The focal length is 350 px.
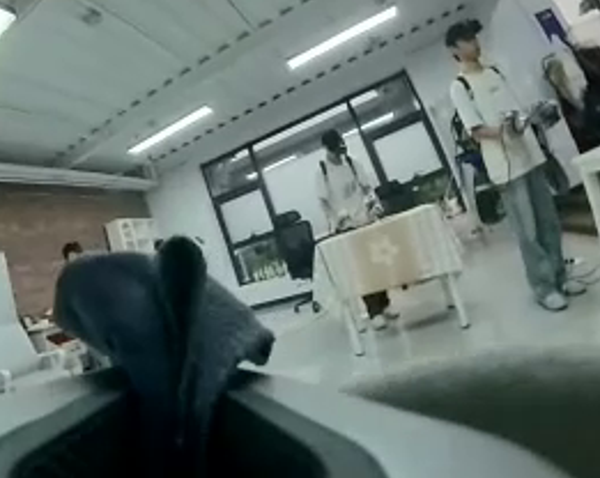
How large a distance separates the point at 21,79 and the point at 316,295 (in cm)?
301.6

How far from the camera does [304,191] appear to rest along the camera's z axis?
521.8 centimetres

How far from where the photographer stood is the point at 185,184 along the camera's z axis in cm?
542.3

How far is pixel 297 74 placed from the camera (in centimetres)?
451.8

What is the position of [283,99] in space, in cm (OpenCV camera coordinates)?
(-16.3, -206.3, 504.0)

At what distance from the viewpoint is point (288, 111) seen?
16.593ft

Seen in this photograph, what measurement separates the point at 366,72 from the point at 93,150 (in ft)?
12.965

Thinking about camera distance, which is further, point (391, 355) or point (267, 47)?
point (267, 47)

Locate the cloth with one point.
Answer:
(159, 357)

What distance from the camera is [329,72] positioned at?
15.921ft

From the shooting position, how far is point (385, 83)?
190.83 inches

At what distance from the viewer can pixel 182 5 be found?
2.343 metres

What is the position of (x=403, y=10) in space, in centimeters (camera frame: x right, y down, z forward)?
(140.6, -264.8, 384.1)

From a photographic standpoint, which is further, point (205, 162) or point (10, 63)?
point (205, 162)

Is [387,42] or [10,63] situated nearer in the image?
[10,63]

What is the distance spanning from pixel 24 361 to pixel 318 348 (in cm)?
237.8

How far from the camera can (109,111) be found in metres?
3.377

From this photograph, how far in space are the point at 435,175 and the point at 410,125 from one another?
773mm
